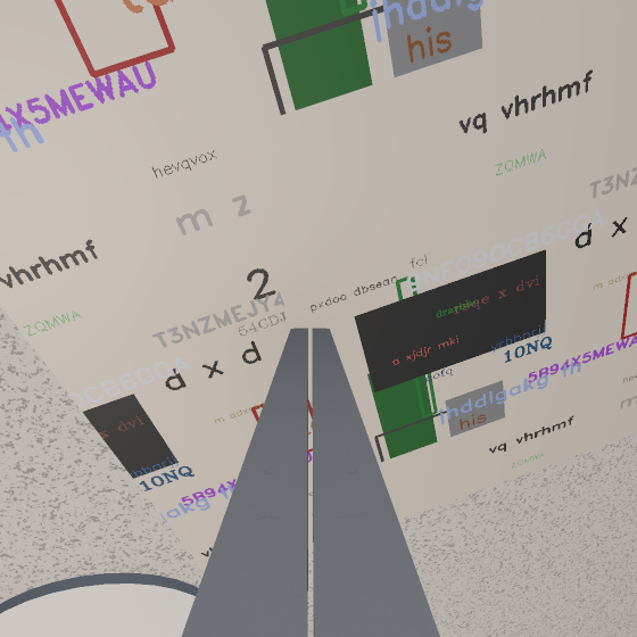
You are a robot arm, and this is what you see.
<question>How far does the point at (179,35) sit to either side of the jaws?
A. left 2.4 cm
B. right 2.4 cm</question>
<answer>A</answer>
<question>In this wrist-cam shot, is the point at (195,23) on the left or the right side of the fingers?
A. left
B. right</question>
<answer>A</answer>
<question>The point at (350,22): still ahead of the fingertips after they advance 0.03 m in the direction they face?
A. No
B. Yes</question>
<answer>A</answer>
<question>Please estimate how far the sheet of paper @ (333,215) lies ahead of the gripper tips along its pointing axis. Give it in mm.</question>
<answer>9 mm.</answer>
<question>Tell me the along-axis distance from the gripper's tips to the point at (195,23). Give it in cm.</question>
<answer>0.8 cm.</answer>
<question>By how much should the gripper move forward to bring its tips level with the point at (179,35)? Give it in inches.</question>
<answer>0.3 in.</answer>
